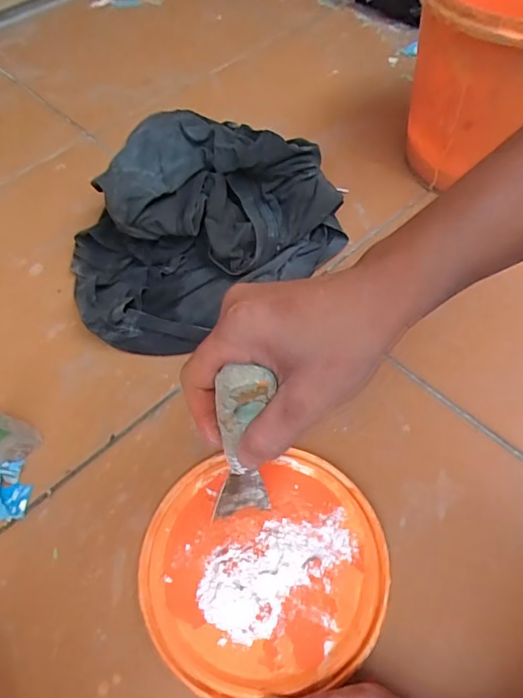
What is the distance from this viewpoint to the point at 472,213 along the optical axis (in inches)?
9.70

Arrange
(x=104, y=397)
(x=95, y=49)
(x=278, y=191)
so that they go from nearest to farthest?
(x=104, y=397)
(x=278, y=191)
(x=95, y=49)

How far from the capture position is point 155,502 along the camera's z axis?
1.342ft

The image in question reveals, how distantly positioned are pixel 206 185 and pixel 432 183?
0.869ft

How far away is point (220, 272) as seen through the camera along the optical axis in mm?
525

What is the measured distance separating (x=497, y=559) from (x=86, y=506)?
315mm

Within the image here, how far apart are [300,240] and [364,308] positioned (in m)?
0.320

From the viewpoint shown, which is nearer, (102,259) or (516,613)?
(516,613)

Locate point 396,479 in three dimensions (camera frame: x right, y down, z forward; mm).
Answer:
(108, 104, 407)

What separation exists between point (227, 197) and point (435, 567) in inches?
16.18

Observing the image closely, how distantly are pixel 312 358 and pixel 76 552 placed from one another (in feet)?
0.893

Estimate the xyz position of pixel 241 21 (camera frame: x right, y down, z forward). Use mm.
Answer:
(-34, -550, 860)

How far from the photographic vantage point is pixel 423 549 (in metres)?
0.375

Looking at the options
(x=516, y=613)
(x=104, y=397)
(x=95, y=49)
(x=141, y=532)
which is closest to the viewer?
(x=516, y=613)

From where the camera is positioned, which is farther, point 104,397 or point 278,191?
point 278,191

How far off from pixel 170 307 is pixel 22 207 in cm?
27.9

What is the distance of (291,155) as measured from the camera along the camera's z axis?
51.4cm

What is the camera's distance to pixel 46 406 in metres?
0.463

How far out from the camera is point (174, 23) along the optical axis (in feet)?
2.828

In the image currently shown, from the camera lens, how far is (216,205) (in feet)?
1.739

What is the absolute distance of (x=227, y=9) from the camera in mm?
882

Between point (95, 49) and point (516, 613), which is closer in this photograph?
point (516, 613)

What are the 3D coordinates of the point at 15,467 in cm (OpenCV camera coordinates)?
(-20.7, 10.0, 43.3)
